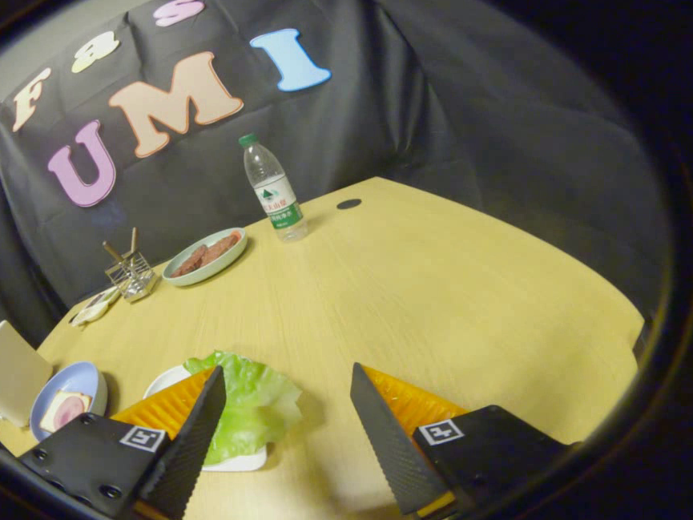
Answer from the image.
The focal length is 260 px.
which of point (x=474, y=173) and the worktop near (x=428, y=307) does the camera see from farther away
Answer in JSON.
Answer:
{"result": "point (x=474, y=173)"}
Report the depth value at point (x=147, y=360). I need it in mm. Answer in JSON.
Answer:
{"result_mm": 260}
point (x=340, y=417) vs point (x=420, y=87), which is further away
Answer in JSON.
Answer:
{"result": "point (x=420, y=87)"}
